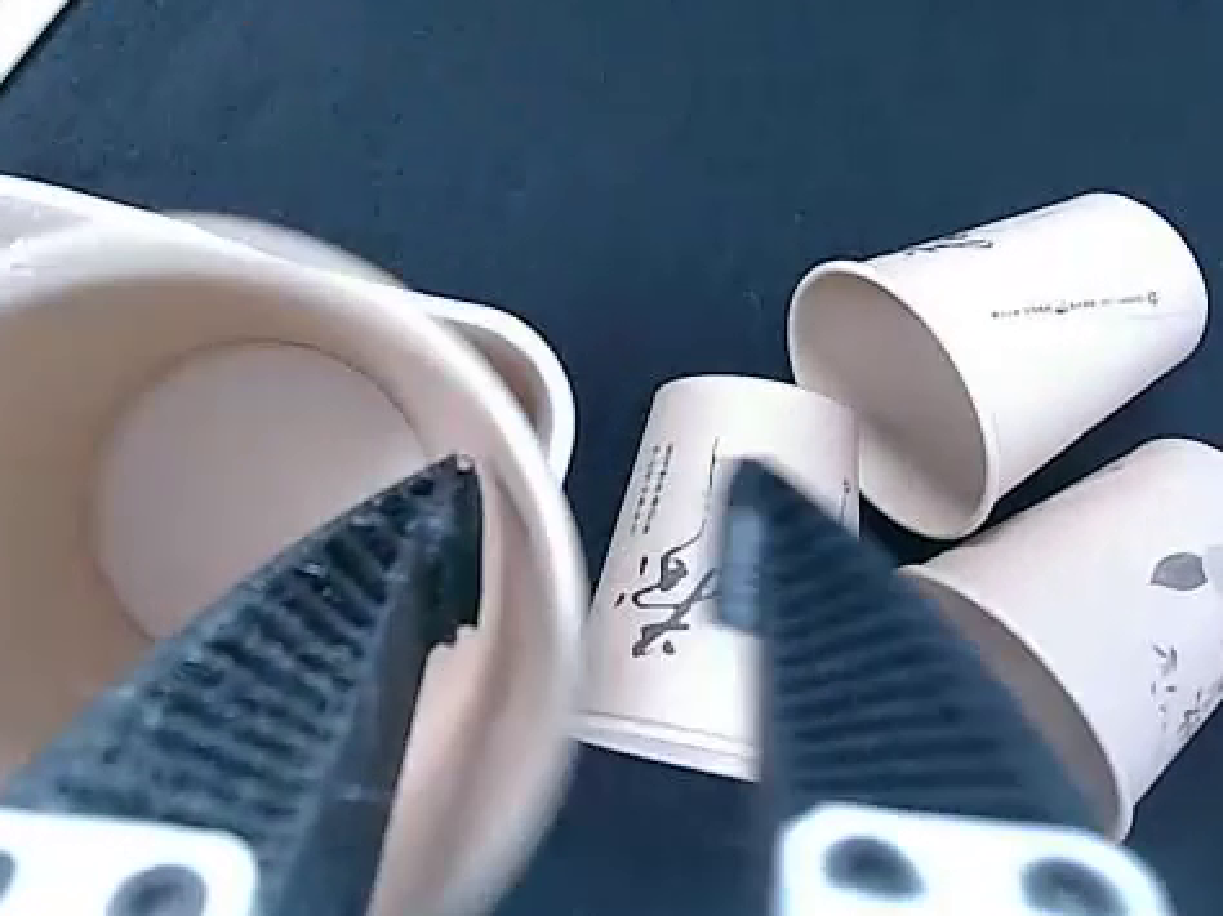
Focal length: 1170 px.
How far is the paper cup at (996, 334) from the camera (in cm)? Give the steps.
Actual span ≈ 5.9 cm
Endpoints: (923, 243), (1079, 436)
Apparent span = sqrt((1079 - 923)^2 + (436 - 243)^2) = 248 px
Distance = focal length * actual span / apparent span = 1170 * 5.9 / 248 = 27.8 cm
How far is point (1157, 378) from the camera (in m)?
0.306
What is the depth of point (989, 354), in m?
0.265
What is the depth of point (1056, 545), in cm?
27.0
